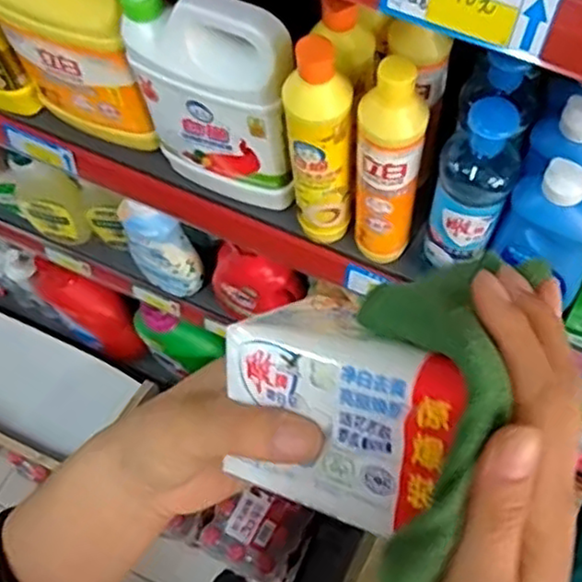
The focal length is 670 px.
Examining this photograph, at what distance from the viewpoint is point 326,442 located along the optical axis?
257 mm

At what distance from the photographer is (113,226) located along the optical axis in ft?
3.439

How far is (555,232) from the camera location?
518 mm

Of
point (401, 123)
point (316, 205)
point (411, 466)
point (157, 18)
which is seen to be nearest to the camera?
point (411, 466)

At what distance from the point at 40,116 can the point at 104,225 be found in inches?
11.22

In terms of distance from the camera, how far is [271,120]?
1.886 ft

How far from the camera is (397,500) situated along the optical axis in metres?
0.240

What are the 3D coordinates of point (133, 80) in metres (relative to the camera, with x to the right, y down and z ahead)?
(-0.137, -0.187, 0.637)

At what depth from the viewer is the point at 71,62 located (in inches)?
25.33

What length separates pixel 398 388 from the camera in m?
0.235

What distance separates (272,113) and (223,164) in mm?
105

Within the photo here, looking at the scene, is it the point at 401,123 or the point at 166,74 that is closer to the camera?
the point at 401,123

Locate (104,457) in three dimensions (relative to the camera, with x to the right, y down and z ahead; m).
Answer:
(-0.085, 0.078, 0.320)

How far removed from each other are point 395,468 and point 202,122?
449 millimetres

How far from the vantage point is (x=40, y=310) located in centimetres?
141.5

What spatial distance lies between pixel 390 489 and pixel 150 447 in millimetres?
115

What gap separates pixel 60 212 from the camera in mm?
1046

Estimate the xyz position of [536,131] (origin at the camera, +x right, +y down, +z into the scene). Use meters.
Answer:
(0.203, -0.130, 0.546)

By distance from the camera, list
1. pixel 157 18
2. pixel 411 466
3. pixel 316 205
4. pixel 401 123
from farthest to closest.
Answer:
pixel 316 205 → pixel 157 18 → pixel 401 123 → pixel 411 466

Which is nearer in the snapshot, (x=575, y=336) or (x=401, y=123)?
(x=401, y=123)

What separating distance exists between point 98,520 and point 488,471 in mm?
198
